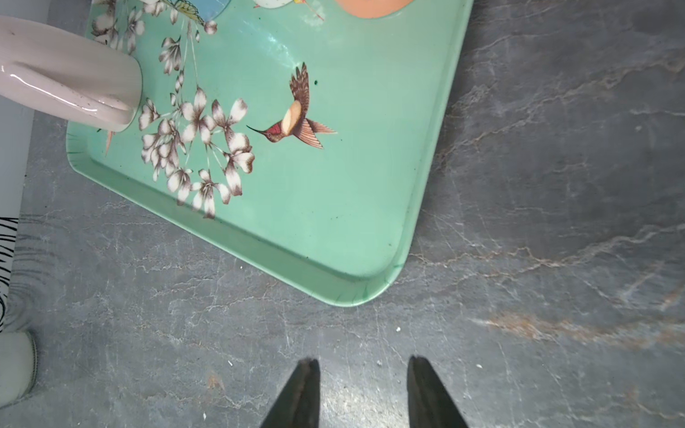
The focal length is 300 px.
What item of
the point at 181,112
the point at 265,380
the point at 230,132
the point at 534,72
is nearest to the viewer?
the point at 534,72

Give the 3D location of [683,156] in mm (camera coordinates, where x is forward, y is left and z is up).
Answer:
(119, -147, 23)

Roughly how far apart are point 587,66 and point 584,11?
0.027 meters

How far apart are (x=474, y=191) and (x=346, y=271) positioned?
0.299 ft

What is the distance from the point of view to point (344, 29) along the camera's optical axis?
0.205m

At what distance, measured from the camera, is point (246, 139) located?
9.84 inches

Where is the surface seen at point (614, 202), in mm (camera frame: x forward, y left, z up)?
(131, -126, 5)

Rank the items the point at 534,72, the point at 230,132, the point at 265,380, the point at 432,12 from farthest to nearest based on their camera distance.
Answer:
1. the point at 230,132
2. the point at 265,380
3. the point at 432,12
4. the point at 534,72

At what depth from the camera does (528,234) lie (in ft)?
0.488

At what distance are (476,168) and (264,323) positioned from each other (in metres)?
0.183

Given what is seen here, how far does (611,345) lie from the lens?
0.131 m

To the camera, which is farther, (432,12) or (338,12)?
(338,12)

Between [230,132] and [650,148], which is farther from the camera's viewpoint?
[230,132]

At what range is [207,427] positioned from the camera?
0.266 metres

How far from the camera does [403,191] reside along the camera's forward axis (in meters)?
0.180

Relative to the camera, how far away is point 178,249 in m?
0.297

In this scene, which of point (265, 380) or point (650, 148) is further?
point (265, 380)

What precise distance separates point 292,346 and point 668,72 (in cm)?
25.4

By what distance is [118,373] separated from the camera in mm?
339

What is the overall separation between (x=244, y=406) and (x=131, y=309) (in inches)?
6.75

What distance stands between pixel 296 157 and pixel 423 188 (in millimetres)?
103

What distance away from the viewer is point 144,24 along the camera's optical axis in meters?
0.339

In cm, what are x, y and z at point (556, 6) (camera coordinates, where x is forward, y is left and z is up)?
(14.4, -11.1, 10.0)
